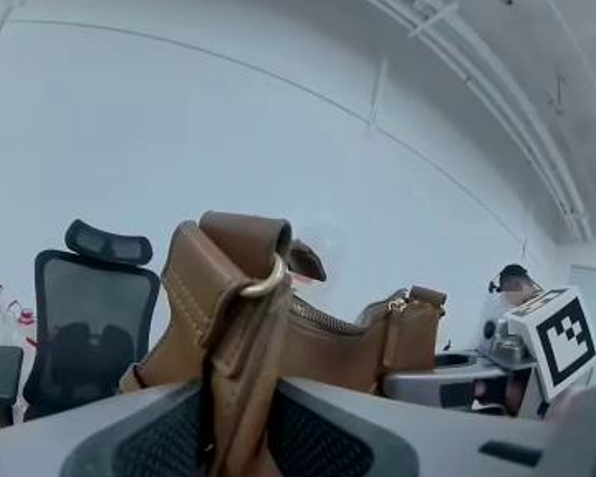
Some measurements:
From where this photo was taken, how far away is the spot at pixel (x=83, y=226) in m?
0.71
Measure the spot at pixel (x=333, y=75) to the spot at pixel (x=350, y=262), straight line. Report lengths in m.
1.17
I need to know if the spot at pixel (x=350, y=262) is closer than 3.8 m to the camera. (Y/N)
Y
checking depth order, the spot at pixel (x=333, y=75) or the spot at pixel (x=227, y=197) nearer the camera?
spot at pixel (x=227, y=197)
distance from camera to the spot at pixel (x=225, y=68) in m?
1.22
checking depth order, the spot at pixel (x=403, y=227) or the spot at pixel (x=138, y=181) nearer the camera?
spot at pixel (x=138, y=181)
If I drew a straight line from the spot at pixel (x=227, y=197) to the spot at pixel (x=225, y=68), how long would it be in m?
0.74
